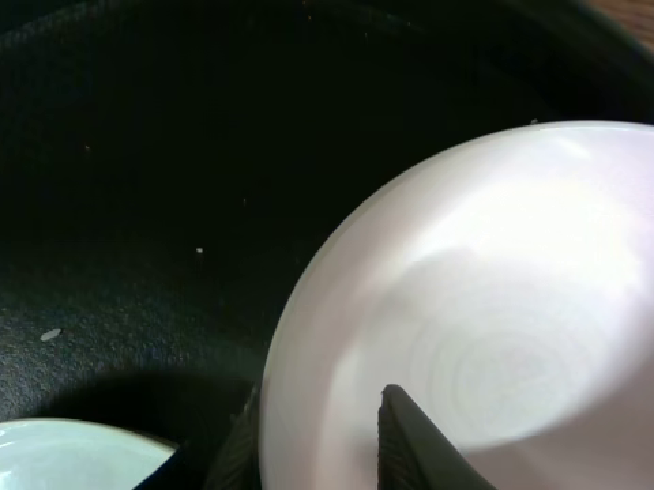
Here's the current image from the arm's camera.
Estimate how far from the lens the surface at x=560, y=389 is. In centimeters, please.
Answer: Approximately 12.8 cm.
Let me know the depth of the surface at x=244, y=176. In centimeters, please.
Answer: Approximately 14.2 cm.
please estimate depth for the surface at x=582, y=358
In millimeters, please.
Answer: Approximately 126 mm.
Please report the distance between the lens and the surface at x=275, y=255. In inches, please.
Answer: Approximately 5.5 in.
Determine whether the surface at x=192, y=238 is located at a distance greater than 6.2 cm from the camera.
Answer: Yes.
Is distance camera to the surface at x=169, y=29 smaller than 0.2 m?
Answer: Yes.
